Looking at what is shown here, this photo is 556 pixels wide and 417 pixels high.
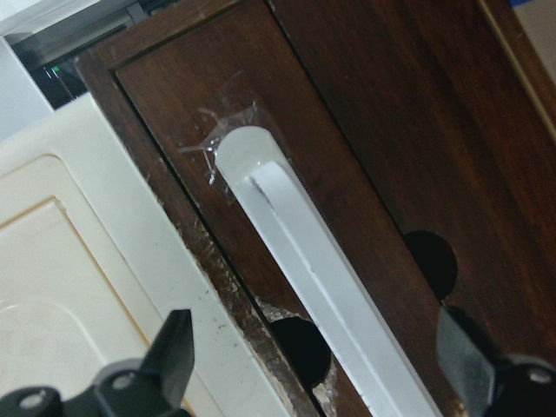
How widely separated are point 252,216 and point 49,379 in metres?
0.125

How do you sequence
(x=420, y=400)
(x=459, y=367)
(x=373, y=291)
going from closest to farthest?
(x=459, y=367)
(x=420, y=400)
(x=373, y=291)

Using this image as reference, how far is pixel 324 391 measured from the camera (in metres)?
0.199

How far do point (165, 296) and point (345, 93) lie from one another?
0.132 meters

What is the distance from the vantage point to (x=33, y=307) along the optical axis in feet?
0.624

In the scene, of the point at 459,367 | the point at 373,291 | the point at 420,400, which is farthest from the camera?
the point at 373,291

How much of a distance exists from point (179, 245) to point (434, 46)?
0.161 metres

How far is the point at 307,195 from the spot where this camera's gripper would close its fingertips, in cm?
4.8

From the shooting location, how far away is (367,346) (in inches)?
6.90

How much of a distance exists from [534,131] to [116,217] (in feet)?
0.706

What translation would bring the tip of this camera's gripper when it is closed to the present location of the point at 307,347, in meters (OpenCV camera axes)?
(-0.001, 0.030, 0.039)

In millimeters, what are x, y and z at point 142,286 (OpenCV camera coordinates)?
(-68, 38, 194)

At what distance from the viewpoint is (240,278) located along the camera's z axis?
19.5cm

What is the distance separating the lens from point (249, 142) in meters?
0.189

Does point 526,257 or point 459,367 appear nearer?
point 459,367

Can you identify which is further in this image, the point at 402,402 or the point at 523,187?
the point at 523,187

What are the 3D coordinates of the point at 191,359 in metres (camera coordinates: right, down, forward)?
(-0.032, 0.053, 0.141)

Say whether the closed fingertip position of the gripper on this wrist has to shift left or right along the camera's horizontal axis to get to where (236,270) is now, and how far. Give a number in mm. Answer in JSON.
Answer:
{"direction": "left", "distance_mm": 35}

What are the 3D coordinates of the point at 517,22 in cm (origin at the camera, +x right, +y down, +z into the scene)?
(12.0, -9.5, 20.9)

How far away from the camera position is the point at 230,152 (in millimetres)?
187

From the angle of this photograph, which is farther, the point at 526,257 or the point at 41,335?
the point at 526,257

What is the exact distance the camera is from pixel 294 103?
197mm

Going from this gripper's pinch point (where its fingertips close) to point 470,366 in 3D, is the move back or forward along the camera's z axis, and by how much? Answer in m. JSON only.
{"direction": "back", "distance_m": 0.041}

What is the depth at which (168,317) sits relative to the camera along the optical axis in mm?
132

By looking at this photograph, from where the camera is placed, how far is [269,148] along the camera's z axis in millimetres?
188

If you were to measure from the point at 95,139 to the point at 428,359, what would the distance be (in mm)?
195

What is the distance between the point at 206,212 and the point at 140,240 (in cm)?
3.4
